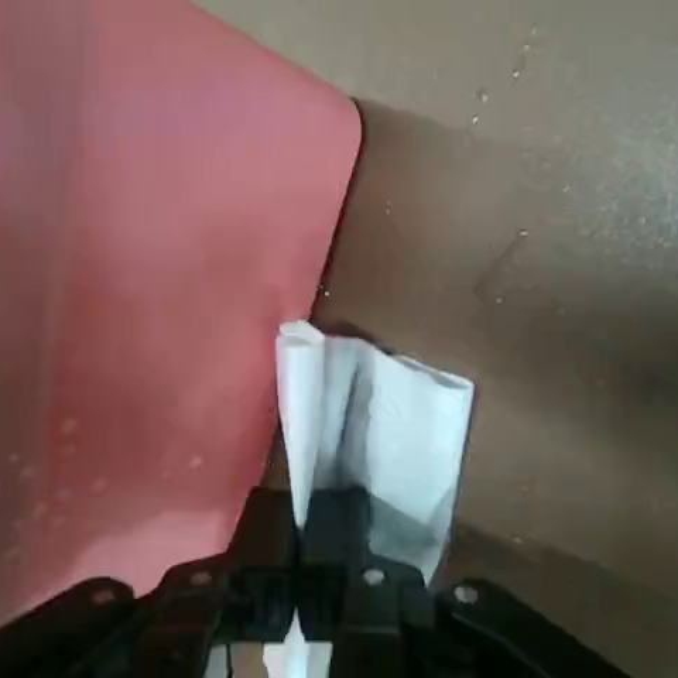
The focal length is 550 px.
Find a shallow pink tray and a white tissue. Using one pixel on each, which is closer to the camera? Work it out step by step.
Shallow pink tray: pixel (156, 170), depth ~ 9.9 cm
White tissue: pixel (375, 420), depth ~ 15.6 cm
Comparison: 9.9 < 15.6
Answer: shallow pink tray
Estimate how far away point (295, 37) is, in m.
0.162
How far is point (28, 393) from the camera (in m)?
0.097
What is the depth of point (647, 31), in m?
0.110
